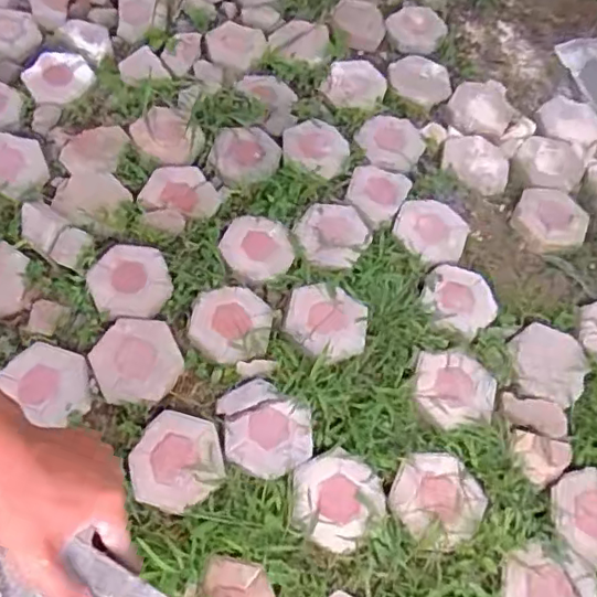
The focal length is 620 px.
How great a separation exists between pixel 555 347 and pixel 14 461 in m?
1.47

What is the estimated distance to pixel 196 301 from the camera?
1527mm

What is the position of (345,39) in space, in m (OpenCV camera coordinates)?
(0.151, -0.828, 1.923)

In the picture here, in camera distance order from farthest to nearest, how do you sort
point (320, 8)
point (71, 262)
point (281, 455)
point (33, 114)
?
point (320, 8) > point (33, 114) > point (71, 262) > point (281, 455)

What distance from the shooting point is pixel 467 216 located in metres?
1.80

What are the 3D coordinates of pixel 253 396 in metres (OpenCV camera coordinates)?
(-0.107, 0.223, 1.447)

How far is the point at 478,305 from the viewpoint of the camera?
1632mm

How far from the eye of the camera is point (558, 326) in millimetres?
1648

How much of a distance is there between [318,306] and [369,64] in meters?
0.84

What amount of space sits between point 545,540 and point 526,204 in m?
0.92

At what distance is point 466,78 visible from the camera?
6.729ft

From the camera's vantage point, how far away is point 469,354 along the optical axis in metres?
1.57

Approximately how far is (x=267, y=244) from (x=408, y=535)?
2.499ft

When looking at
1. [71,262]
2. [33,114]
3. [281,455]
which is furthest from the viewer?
[33,114]

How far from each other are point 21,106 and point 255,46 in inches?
28.93

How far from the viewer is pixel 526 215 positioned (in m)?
1.84

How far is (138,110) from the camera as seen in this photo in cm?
171.7

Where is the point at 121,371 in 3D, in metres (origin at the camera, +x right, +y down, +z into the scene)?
(-0.409, 0.166, 1.423)

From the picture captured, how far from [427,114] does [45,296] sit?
1.24 m

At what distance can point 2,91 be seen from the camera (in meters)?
1.72

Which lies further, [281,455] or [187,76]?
[187,76]

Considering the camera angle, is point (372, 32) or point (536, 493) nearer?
point (536, 493)

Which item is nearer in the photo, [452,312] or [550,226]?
[452,312]
